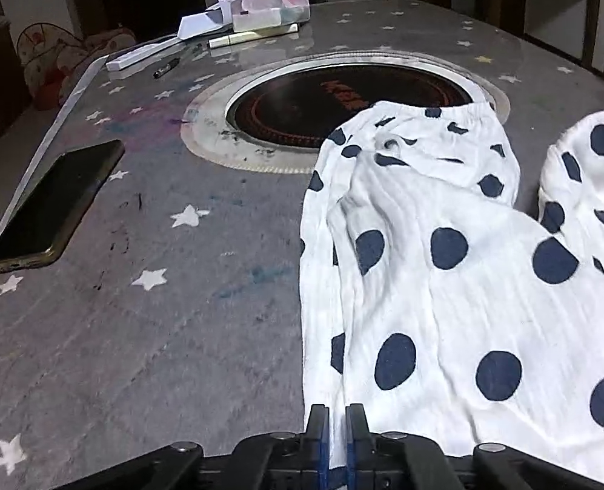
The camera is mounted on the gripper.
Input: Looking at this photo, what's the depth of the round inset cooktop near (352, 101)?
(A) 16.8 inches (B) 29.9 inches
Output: A
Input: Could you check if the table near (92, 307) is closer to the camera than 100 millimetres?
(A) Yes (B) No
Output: B
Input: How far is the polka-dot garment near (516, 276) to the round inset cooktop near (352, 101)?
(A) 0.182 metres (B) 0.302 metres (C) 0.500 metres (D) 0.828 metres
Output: B
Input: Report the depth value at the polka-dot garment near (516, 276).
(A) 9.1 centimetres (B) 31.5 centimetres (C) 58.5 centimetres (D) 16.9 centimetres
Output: D
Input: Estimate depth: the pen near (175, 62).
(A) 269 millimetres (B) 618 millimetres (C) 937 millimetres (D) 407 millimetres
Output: B
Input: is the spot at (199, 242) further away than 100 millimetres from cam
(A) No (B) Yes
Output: B
